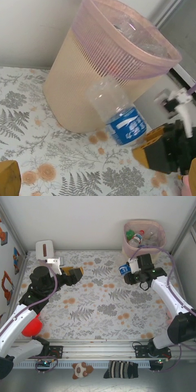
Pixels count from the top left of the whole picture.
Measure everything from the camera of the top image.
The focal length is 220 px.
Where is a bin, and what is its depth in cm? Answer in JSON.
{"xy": [70, 85], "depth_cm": 52.4}
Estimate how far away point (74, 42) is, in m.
0.507
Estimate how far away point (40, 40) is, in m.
0.683
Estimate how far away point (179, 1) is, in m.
0.817
